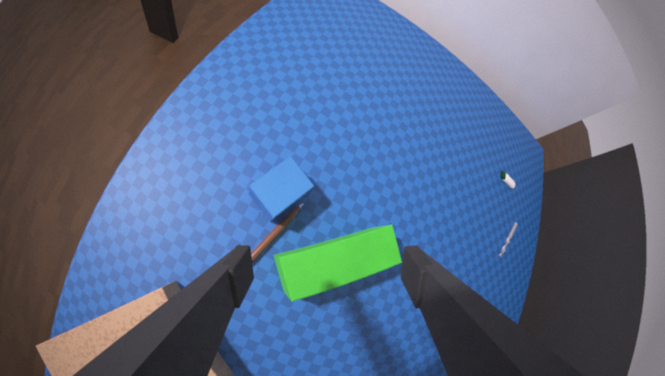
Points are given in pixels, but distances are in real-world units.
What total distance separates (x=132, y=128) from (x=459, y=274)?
146.7cm

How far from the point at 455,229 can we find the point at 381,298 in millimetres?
148

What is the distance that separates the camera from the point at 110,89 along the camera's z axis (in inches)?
39.40

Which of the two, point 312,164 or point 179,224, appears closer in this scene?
point 179,224

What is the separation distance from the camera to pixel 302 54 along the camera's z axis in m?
0.32

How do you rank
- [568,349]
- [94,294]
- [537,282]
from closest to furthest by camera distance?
[94,294]
[568,349]
[537,282]

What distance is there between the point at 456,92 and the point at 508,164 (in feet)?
0.56

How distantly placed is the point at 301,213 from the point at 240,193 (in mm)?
68

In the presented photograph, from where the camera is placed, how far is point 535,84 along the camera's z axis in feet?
1.39

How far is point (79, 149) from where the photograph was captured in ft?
2.92

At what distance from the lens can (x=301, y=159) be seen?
284 mm

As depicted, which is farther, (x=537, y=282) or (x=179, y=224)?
(x=537, y=282)

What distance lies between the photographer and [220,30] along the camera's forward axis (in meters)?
1.29

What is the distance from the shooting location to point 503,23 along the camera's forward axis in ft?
1.16

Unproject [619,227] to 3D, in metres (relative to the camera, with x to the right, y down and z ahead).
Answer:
(0.593, 0.082, 0.288)

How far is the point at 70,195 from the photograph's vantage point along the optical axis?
835mm

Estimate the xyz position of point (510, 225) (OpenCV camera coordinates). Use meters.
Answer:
(0.321, 0.067, 0.385)
